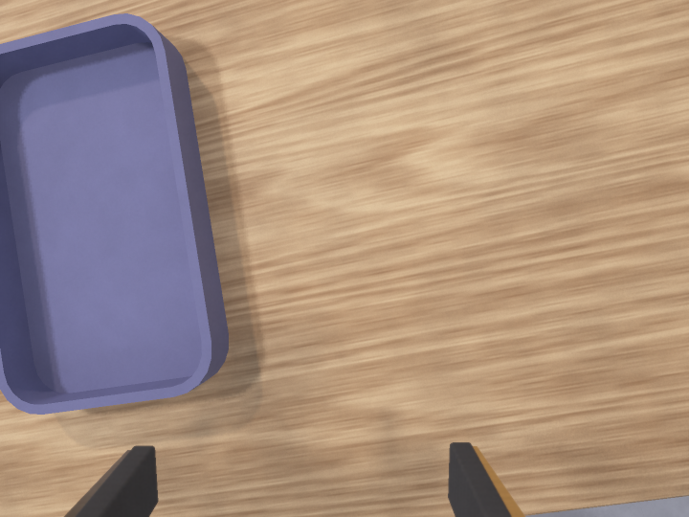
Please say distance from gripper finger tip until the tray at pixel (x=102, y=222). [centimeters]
23.5 cm
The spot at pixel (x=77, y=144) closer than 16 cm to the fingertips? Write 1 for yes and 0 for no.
0
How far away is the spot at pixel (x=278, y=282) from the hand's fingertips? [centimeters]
15.8 cm
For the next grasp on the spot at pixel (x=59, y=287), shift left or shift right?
Left
